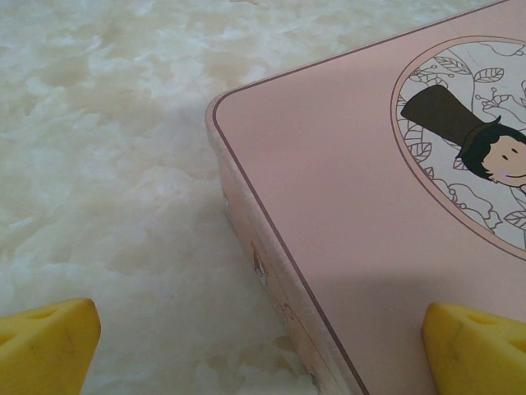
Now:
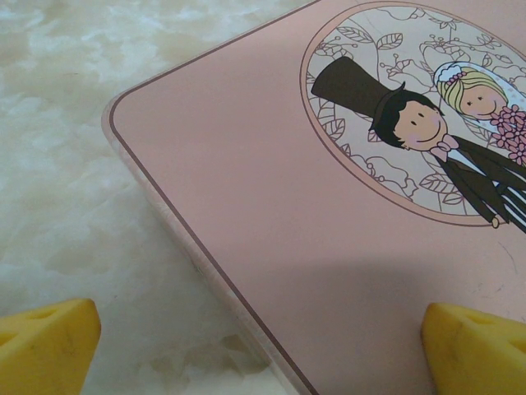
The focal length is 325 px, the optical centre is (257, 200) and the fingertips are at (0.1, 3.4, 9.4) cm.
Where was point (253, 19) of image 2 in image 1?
[292, 37]
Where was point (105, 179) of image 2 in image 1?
[160, 187]
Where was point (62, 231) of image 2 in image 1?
[121, 235]
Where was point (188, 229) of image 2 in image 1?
[269, 219]
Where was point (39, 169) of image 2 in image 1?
[100, 177]
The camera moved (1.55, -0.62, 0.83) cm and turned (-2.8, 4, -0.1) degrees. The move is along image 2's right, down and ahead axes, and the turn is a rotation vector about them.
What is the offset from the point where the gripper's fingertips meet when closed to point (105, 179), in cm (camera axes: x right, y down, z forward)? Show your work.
In image 1: (160, 187)
Lens distortion: small
With the camera's turn undone = (160, 187) rotated by (2.8, -4, 0.1) degrees = (134, 170)
Disparity in x = 134 - 105 = 29 px
Pixels from centre = 134 - 257 = -123 px
Depth = (focal length × move right - pixels from centre × move ahead) / disparity = (325 × 1.55 - (-123) × 0.83) / 29 = (503.75 - (-102.09)) / 29 = 605.84 / 29 = 20.9 cm
Right of the camera = (x - centre x) × depth / focal length = (105 - 257) × 20.9 / 325 = -9.8 cm
Down from the camera = (y - centre y) × depth / focal length = (179 - 200) × 20.9 / 325 = -1.4 cm
Offset = (right, down, depth) - fingertips = (-9.8, -1.4, 20.9) - (0.1, 3.4, 9.4) = (-9.9, -4.8, 11.5) cm
Between the fingers? no
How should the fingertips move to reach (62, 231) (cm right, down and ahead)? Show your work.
In image 1: (121, 235)
Lens distortion: small, but the shift is too small to rely on once the turn is undone
Estimated depth ≈ 18.5 cm
Right of the camera ≈ -11.3 cm
Down from the camera ≈ 1.8 cm
Offset = (right, down, depth) - fingertips = (-11.3, 1.8, 18.5) - (0.1, 3.4, 9.4) = (-11.4, -1.6, 9.1) cm
Between the fingers? no
